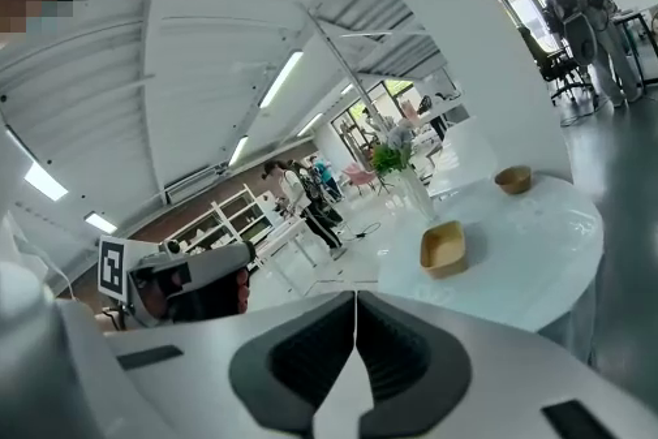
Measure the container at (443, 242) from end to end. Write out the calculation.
Physical size ≈ 12.1 cm
Edges: (420, 253), (466, 246)
Size in pixels = √((466 − 420)² + (253 − 246)²) = 47 px
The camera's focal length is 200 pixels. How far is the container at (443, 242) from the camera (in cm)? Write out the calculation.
Distance from the camera = focal length × physical size / size in pixels = 200 × 12.1 / 47 = 51.5 cm
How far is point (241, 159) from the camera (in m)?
4.388
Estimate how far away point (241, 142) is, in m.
3.675
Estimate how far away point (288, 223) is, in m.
2.197
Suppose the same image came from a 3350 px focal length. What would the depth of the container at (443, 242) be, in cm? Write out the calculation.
Distance from the camera = focal length × physical size / size in pixels = 3350 × 12.1 / 47 = 862.4 cm
